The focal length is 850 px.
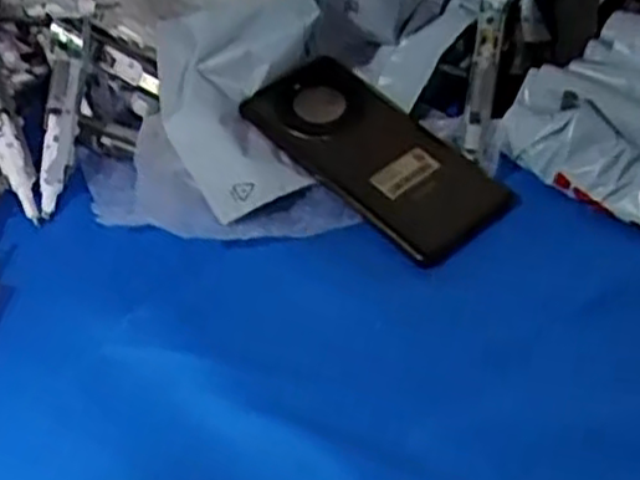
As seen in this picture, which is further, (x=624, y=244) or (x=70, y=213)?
(x=70, y=213)

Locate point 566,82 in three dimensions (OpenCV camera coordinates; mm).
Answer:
(144, -92, 498)

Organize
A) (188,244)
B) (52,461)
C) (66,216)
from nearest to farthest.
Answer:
(52,461), (188,244), (66,216)

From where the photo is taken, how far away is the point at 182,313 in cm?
45.4

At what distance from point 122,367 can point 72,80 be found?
0.190 metres

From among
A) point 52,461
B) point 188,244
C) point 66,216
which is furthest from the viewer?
point 66,216

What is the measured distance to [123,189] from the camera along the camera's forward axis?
51.4 centimetres

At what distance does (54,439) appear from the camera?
0.427m

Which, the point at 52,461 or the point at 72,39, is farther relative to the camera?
the point at 72,39

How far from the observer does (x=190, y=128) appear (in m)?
0.516

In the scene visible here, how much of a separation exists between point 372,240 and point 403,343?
0.225ft

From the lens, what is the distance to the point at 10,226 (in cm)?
52.0

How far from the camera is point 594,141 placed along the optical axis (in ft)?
1.527

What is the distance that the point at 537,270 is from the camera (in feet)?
1.500

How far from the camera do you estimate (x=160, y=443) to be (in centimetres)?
41.5

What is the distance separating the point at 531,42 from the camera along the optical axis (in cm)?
54.1

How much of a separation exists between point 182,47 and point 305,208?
13.8cm

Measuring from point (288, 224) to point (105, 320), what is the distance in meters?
0.113

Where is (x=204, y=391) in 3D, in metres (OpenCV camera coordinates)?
(-0.057, 0.075, 0.426)

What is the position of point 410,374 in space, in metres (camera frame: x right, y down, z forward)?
(0.046, 0.068, 0.427)

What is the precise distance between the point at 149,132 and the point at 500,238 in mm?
220

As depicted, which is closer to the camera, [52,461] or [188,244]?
[52,461]

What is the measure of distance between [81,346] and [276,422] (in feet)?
0.396
